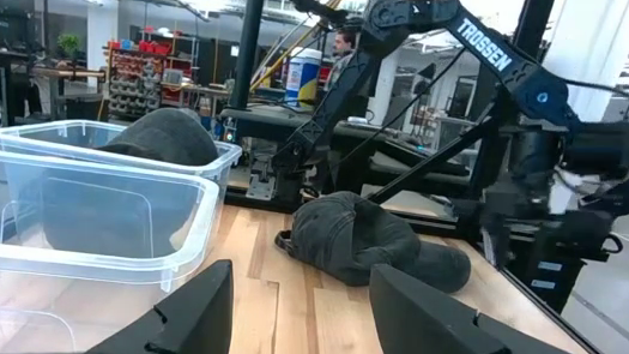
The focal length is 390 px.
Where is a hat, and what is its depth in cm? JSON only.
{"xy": [349, 237], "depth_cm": 50.9}
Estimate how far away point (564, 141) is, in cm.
50.9
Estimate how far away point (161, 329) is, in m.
0.066
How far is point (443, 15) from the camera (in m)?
0.552
